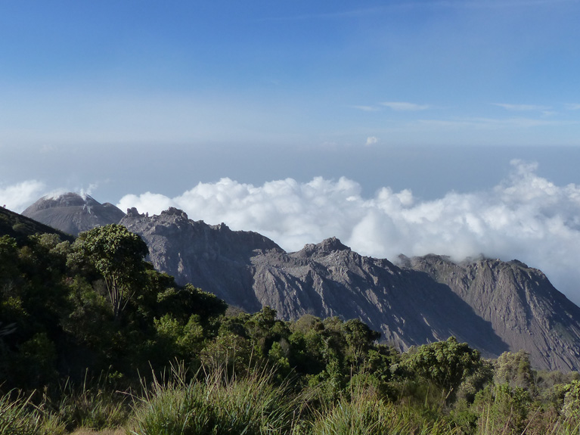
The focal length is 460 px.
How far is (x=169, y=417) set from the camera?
208 inches

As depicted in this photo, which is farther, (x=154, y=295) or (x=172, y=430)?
(x=154, y=295)

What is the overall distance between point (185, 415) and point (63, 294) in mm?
19092

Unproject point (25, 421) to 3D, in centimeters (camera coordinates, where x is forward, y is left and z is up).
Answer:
(576, 326, -251)

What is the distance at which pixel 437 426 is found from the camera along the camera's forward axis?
5.97 meters

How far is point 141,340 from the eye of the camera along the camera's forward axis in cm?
2025

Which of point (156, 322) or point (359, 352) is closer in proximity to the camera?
point (156, 322)

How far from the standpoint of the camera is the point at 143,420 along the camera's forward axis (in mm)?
5395

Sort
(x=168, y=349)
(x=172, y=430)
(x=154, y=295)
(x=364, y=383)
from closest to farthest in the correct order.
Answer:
(x=172, y=430) → (x=364, y=383) → (x=168, y=349) → (x=154, y=295)

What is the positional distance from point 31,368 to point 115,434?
8066 millimetres

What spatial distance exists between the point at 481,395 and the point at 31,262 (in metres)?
23.7

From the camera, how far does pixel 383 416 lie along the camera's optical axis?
19.2 ft

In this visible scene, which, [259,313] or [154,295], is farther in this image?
[259,313]

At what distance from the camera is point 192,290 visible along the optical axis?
105ft

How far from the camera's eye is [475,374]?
34.3 m

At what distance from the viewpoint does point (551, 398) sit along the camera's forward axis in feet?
101

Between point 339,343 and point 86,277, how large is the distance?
55.4 feet

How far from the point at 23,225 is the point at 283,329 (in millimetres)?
36031

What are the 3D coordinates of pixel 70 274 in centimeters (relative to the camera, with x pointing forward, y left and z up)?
(2732, 1286, -339)

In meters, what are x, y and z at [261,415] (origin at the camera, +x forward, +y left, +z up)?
(5.74, 0.36, -2.49)

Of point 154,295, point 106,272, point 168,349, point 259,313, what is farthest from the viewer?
point 259,313

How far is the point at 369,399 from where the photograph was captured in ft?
20.2

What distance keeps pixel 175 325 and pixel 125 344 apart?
2.52m
